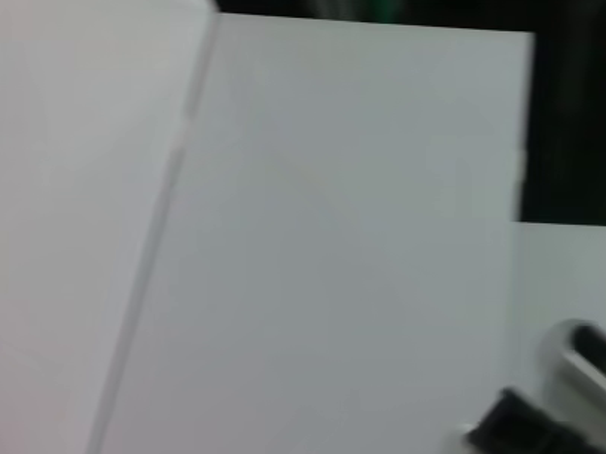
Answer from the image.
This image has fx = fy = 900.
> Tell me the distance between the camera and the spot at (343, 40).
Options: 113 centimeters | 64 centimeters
113 centimeters
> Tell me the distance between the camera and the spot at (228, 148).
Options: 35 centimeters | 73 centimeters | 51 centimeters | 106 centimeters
106 centimeters
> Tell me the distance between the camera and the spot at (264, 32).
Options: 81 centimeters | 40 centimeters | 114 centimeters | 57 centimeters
114 centimeters
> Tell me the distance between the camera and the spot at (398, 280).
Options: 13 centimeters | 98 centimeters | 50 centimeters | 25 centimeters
98 centimeters
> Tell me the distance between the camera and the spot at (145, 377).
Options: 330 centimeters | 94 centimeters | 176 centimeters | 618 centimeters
94 centimeters
